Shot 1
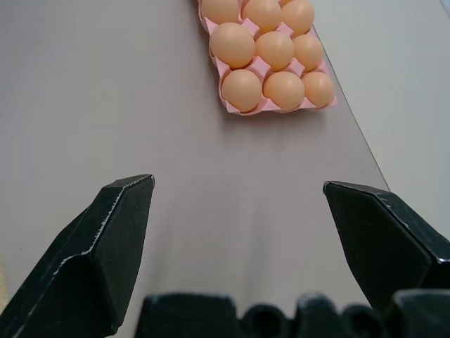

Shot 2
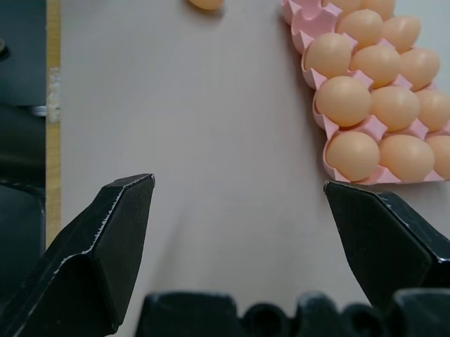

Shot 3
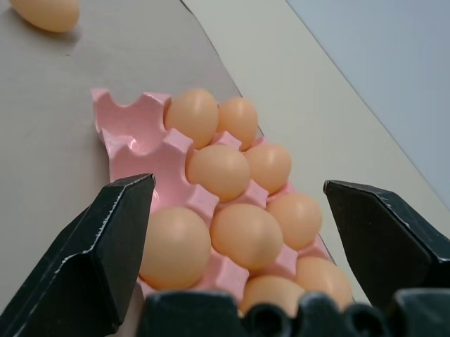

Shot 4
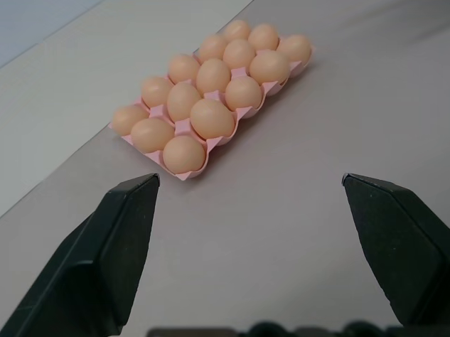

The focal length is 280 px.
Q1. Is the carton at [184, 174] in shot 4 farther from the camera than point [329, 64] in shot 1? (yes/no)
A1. No

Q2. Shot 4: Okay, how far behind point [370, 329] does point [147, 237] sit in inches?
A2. 1.0 inches

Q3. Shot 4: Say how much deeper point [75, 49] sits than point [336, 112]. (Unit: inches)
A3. 9.1 inches

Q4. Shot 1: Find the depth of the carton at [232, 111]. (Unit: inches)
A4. 10.0 inches

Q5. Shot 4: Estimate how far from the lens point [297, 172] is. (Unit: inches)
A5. 10.2 inches

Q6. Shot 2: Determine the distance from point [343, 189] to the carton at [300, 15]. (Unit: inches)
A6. 9.9 inches

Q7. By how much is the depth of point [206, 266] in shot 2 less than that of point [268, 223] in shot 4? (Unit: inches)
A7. 2.3 inches

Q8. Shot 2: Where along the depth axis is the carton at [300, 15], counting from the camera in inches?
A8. 11.0 inches

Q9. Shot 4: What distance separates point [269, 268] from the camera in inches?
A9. 8.4 inches

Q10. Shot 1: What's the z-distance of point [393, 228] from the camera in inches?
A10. 2.6 inches

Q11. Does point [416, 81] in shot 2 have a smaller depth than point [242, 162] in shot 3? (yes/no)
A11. No

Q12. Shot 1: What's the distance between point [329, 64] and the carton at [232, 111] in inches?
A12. 7.5 inches

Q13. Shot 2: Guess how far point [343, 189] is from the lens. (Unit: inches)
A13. 3.6 inches

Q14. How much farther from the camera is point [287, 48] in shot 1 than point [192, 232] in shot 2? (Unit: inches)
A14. 3.9 inches

